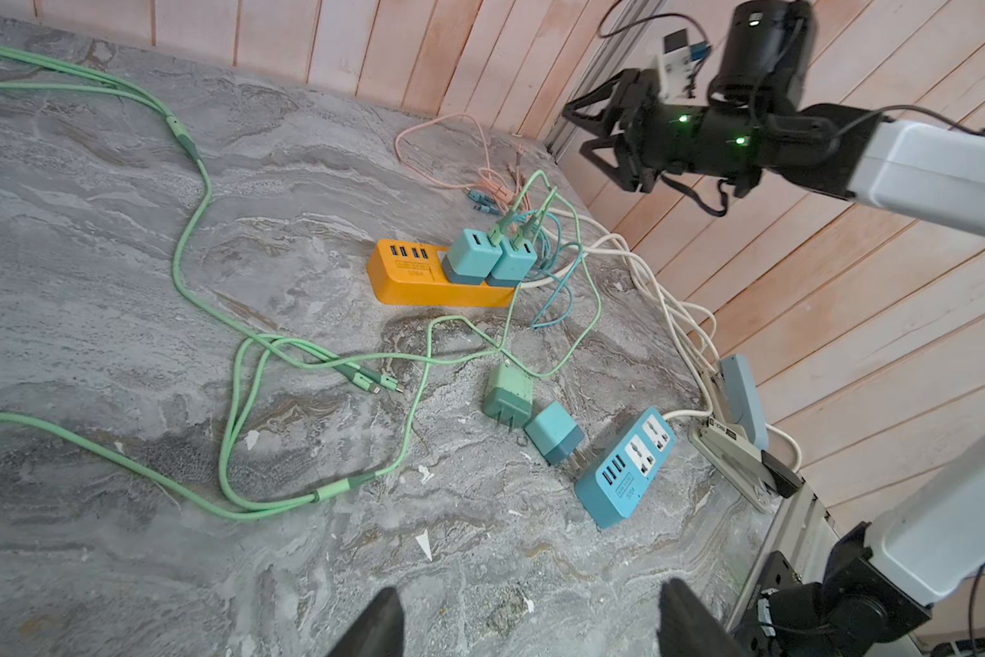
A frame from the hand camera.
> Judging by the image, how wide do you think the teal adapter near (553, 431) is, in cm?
4.3
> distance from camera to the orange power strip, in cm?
38.3
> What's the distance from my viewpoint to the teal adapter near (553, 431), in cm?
39.4
